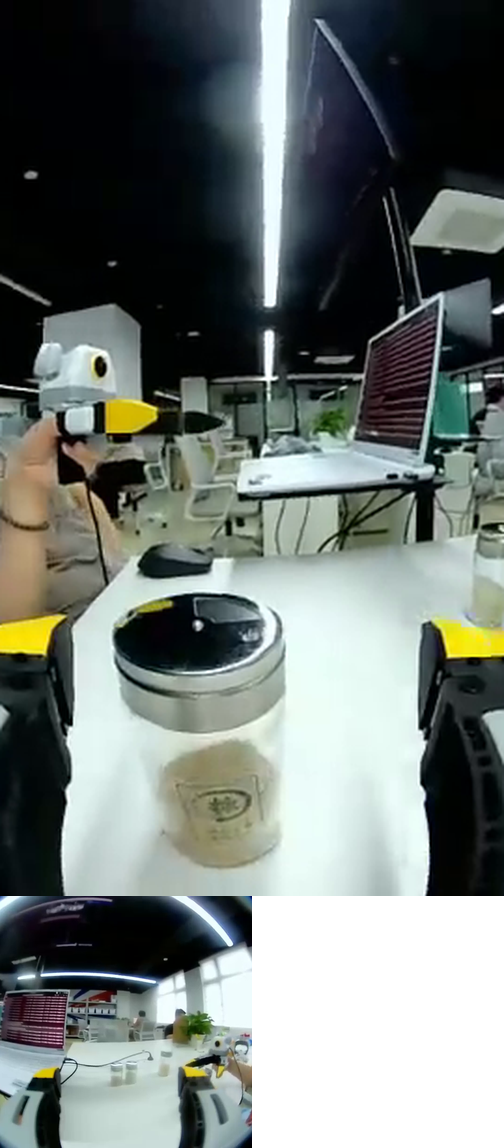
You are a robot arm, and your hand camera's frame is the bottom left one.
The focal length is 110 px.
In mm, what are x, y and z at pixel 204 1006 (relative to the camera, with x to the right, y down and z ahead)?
(2000, -383, 2261)

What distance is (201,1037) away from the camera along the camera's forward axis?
2.885 ft

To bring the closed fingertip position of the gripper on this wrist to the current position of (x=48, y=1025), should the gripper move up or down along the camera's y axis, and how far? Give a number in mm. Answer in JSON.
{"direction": "up", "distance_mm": 34}

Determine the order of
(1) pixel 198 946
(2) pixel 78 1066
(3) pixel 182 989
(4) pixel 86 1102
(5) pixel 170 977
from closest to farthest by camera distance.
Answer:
(4) pixel 86 1102
(2) pixel 78 1066
(1) pixel 198 946
(3) pixel 182 989
(5) pixel 170 977

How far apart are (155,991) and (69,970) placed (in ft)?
11.658

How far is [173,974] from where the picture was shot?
3.330m

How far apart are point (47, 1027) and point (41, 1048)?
0.082 metres

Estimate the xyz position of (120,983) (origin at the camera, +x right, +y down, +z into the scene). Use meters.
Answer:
(-0.231, -1.851, 5.139)

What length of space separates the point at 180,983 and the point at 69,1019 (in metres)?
4.704

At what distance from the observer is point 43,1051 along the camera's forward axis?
0.298 m

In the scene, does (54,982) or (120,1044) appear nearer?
(120,1044)

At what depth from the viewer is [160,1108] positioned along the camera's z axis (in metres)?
0.237

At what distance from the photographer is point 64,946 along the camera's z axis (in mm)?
274

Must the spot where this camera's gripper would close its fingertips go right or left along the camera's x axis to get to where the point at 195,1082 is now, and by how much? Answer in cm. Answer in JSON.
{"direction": "right", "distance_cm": 6.4}

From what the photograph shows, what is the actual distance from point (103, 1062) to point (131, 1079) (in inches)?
10.31

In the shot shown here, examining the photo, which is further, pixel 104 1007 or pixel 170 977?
pixel 104 1007

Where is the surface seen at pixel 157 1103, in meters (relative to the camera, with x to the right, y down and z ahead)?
(0.101, 0.253, 0.263)

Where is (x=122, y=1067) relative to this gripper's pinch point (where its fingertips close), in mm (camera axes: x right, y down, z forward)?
(-4, 120, 261)

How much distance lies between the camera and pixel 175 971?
3.195m

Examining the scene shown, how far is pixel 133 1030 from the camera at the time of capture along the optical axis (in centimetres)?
314.5

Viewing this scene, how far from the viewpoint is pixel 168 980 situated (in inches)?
141.74

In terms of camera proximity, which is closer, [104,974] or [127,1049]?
[127,1049]

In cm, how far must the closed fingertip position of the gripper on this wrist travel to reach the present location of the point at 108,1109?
23.0

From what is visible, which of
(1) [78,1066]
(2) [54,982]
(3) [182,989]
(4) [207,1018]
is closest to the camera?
(1) [78,1066]

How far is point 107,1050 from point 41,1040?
0.605 metres

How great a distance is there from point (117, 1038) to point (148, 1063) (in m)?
1.056

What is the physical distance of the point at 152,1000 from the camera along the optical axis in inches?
184.87
